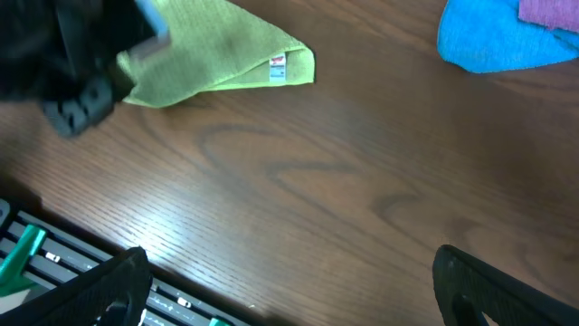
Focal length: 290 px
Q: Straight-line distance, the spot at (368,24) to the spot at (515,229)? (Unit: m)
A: 0.314
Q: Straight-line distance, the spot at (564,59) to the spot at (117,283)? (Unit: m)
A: 0.524
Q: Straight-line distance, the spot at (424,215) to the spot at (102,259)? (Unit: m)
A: 0.376
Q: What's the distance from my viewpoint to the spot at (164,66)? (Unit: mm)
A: 386
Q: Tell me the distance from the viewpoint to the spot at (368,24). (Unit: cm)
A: 39.5
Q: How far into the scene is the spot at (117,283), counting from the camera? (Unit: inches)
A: 3.1
